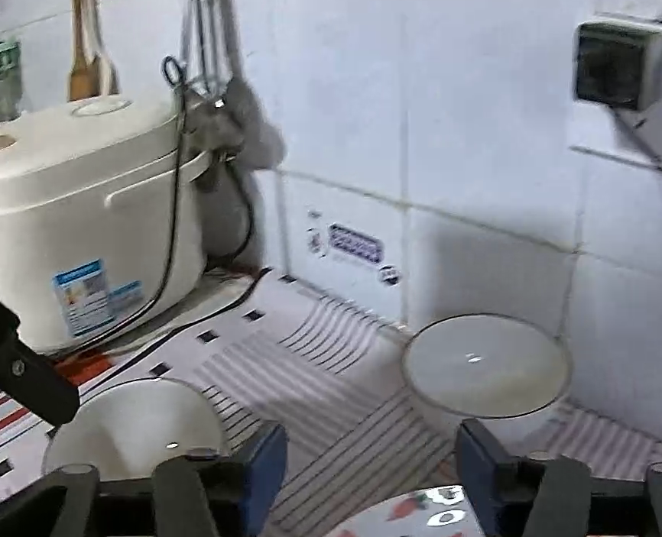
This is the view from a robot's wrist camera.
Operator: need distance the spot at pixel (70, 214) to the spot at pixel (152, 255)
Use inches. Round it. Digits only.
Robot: 4
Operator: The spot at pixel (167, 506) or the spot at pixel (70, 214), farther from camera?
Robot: spot at pixel (70, 214)
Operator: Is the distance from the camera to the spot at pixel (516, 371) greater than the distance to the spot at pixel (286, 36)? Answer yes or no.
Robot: no
